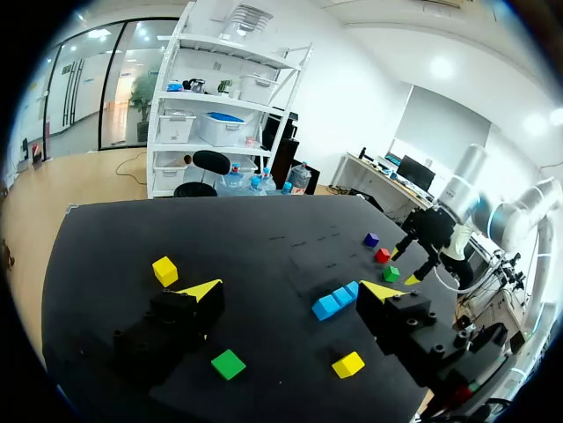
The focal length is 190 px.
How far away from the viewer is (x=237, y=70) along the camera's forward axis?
1.352 m

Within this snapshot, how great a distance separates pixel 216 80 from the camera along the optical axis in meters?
1.325

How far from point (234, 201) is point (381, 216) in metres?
0.660

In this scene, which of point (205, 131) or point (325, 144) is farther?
point (325, 144)

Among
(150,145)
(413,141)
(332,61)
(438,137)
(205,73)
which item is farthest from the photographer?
(413,141)

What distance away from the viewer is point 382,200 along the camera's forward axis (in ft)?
9.811

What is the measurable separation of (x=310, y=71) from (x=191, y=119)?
1508 mm

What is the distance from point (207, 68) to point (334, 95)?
1615 millimetres

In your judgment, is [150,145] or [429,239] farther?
[150,145]

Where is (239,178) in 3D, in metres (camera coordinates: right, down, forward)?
(-0.402, -0.293, 1.419)

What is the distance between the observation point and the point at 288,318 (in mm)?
263

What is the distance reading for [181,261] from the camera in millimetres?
276

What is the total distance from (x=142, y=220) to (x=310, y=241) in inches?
15.57

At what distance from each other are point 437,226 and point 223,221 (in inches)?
19.19

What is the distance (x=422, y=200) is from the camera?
198.2 cm

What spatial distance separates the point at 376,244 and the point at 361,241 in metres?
0.071

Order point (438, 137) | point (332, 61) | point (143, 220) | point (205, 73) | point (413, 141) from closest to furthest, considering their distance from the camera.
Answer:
1. point (143, 220)
2. point (205, 73)
3. point (332, 61)
4. point (438, 137)
5. point (413, 141)

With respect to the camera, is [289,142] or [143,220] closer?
[143,220]

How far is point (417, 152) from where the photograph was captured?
2461mm

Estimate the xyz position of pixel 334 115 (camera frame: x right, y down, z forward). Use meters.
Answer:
(0.607, -1.365, 2.211)

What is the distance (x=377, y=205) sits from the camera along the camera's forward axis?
266.0cm

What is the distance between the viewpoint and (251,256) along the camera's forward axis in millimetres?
350

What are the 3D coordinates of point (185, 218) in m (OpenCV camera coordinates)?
(-0.231, 0.008, 0.361)
